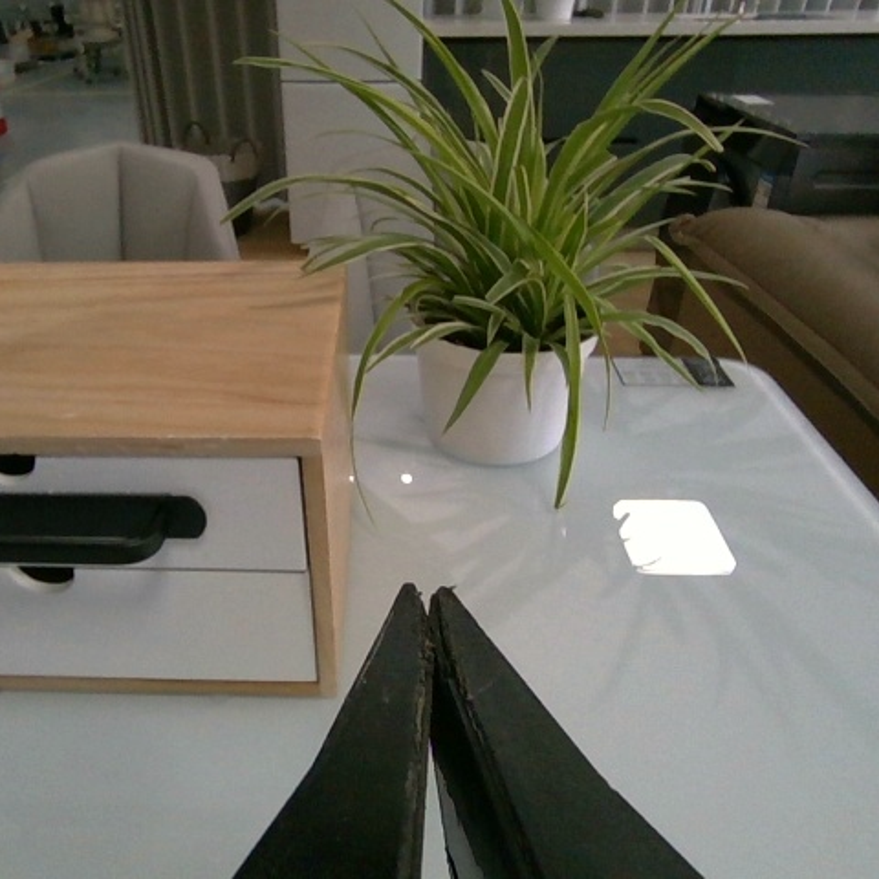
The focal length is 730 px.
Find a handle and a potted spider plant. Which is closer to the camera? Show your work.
Handle: at (10, 528), depth ≈ 38.5 cm
Potted spider plant: at (515, 257), depth ≈ 61.3 cm
Depths: 38.5 < 61.3
Closer: handle
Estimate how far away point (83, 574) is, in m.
0.427
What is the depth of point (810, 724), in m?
0.478
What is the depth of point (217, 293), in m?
0.542
